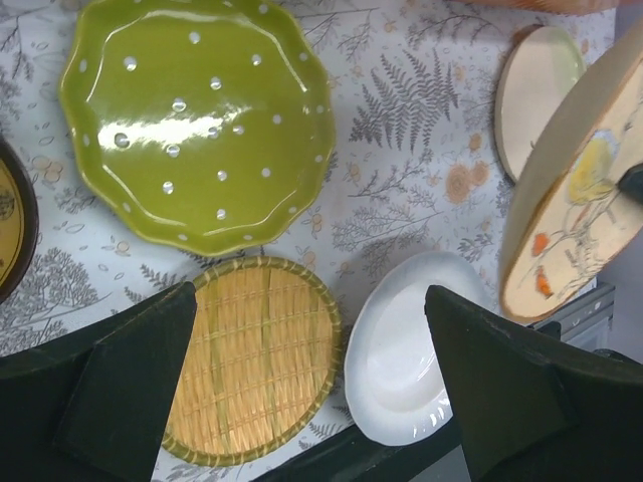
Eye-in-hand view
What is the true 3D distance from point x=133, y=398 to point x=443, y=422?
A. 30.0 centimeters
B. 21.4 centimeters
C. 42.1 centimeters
C.
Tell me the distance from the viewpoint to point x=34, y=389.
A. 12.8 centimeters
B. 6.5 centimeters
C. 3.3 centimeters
B.
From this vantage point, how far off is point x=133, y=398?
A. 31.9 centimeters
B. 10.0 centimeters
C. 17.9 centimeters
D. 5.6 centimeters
B.
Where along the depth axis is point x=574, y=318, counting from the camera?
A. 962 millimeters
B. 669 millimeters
B.
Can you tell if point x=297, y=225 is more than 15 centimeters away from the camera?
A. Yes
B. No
A.
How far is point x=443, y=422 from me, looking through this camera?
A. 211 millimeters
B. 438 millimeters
B.
